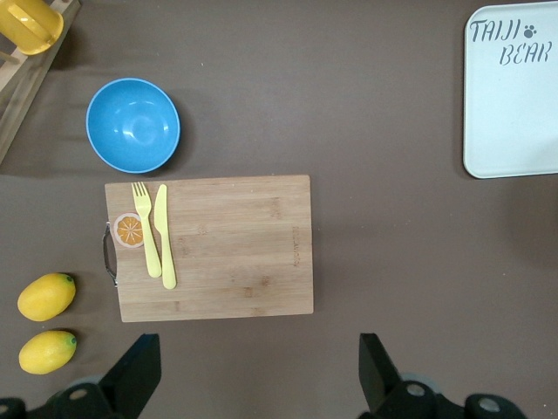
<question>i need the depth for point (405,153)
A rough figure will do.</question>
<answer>Roughly 56 centimeters from the viewpoint.</answer>
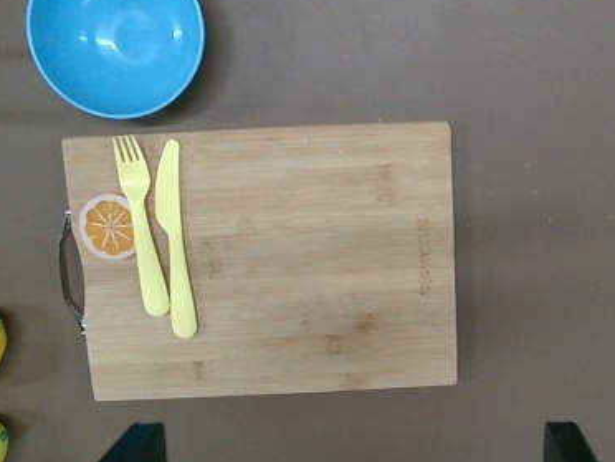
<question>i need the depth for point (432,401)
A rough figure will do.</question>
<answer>Roughly 60 centimeters from the viewpoint.</answer>
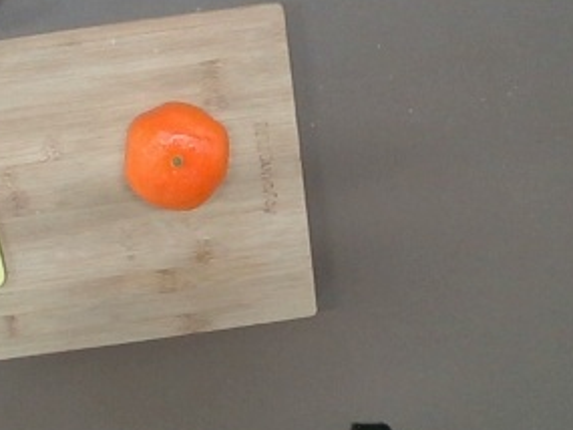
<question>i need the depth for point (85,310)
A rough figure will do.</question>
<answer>Roughly 58 centimeters from the viewpoint.</answer>
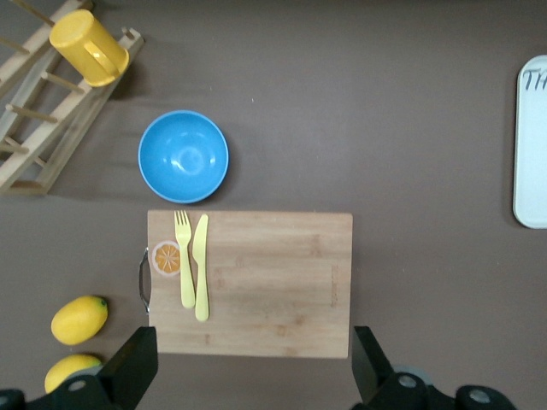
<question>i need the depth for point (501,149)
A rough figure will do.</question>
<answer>Roughly 53 centimeters from the viewpoint.</answer>
